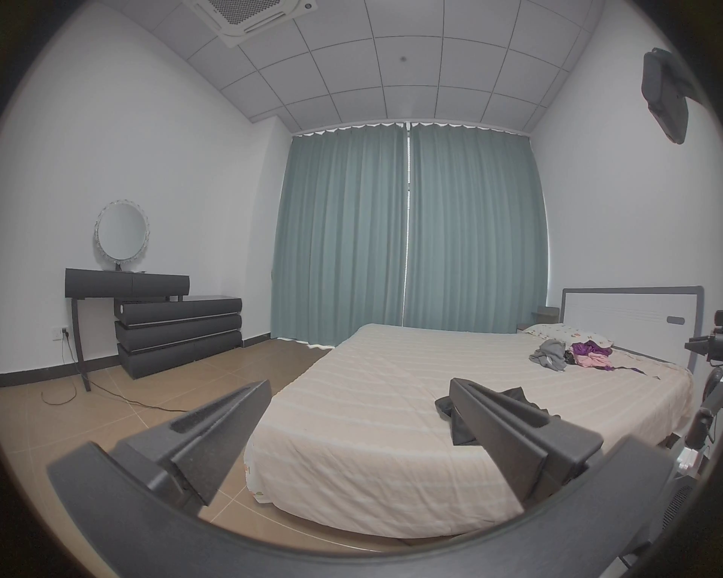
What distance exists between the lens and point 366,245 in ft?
6.914

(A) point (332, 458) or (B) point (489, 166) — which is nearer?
(A) point (332, 458)

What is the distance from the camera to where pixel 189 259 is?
156.5 centimetres

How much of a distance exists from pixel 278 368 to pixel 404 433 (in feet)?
4.837

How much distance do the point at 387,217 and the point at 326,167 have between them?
1.058m

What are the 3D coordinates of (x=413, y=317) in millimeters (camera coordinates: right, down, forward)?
(549, 291, 1988)

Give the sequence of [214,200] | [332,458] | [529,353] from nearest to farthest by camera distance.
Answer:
1. [332,458]
2. [529,353]
3. [214,200]

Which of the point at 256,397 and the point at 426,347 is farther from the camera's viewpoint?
the point at 426,347

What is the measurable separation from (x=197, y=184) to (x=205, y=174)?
15.7 cm

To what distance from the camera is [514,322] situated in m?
1.781

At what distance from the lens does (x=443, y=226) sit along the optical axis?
6.290 ft

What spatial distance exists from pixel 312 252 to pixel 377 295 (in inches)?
35.67

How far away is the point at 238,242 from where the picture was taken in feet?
6.352

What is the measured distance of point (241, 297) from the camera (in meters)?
1.924

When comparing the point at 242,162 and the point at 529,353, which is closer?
the point at 529,353

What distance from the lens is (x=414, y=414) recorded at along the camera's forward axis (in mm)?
459

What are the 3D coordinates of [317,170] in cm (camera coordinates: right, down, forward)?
(-55.8, -152.8, 223.9)

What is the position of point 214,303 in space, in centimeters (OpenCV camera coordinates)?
(-138.9, 13.6, 159.1)

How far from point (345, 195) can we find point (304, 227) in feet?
2.077

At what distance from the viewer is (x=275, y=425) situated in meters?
0.385

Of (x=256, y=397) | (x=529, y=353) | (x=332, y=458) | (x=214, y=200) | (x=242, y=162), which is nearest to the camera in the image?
(x=256, y=397)

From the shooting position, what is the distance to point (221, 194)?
1815 millimetres

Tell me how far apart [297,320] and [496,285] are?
2.286m
